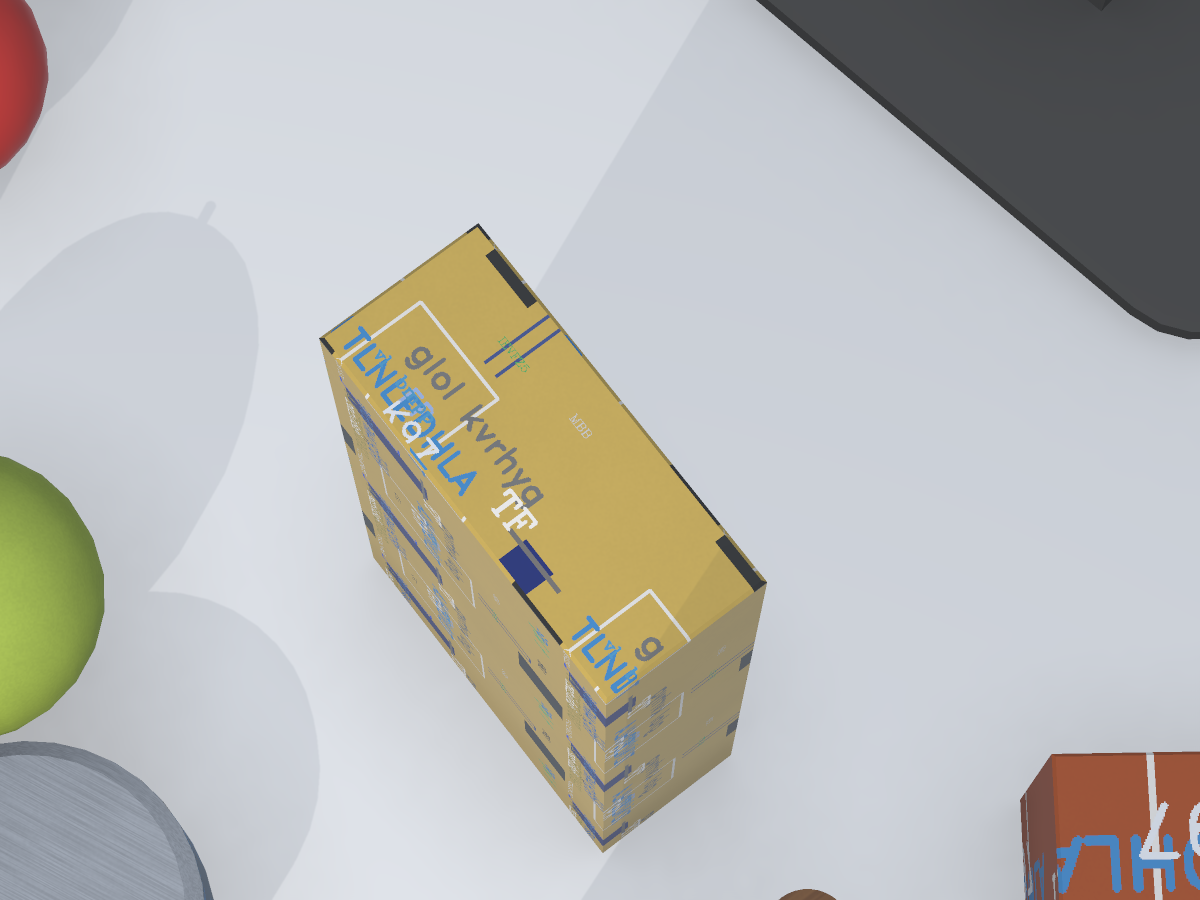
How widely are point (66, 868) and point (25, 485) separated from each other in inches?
3.52

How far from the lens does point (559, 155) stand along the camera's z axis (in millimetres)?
898

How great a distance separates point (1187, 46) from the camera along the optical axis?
895 mm

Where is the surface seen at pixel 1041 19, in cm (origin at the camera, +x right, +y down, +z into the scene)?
(11.3, -11.0, 89.7)

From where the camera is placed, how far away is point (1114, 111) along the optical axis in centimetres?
89.1

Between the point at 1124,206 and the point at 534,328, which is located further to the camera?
the point at 1124,206

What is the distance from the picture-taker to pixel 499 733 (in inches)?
33.76

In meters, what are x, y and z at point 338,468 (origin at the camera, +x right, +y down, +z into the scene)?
(-0.065, 0.005, 0.875)

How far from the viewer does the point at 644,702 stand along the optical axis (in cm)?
70.3

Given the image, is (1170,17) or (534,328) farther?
(1170,17)

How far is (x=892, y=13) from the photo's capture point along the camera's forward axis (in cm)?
89.8

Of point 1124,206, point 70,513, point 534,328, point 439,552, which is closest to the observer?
point 534,328

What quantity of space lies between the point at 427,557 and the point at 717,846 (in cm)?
12.6

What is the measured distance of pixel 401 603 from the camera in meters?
0.866

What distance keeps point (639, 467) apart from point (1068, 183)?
239 millimetres

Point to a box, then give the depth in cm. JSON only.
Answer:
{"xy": [544, 536], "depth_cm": 68.2}

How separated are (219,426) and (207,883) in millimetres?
117

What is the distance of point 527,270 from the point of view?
2.918ft
